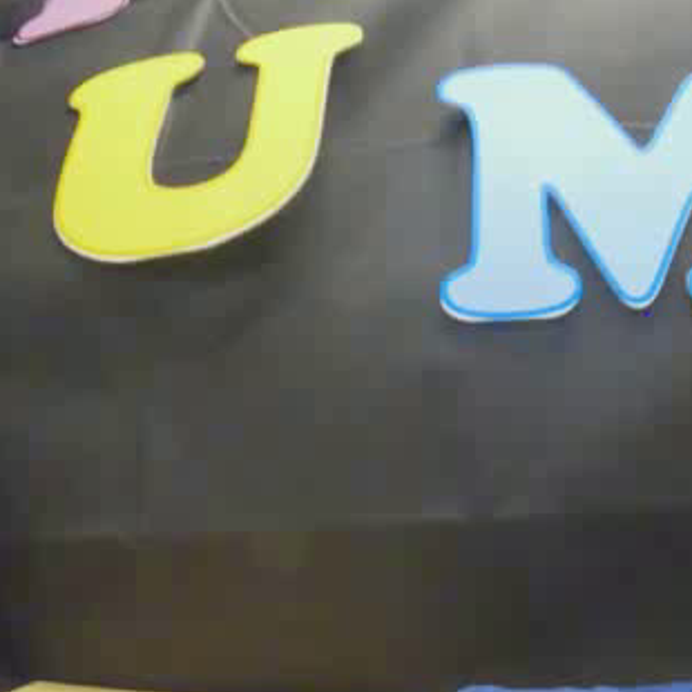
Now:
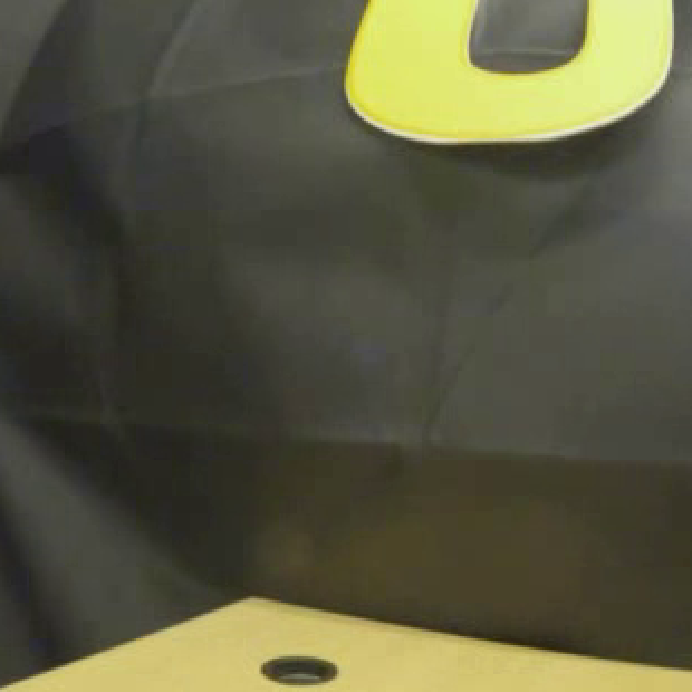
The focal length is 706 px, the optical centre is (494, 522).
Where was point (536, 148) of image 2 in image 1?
[205, 254]
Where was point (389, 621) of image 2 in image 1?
[146, 690]
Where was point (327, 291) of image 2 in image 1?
[48, 404]
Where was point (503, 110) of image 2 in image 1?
[175, 223]
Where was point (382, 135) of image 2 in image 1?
[81, 258]
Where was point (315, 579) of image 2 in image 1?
[81, 660]
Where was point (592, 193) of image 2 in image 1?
[266, 283]
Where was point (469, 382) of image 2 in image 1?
[166, 473]
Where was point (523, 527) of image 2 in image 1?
[230, 594]
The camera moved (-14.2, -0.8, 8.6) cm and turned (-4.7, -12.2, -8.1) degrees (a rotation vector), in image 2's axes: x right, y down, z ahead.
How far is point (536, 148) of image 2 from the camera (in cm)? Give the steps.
Match in image 1: (205, 254)
Lens distortion: too large to triangulate
Depth by eye ≈ 54.7 cm
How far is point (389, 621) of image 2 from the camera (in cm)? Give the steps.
Match in image 1: (146, 690)
Lens distortion: too large to triangulate
Depth by eye ≈ 67.4 cm
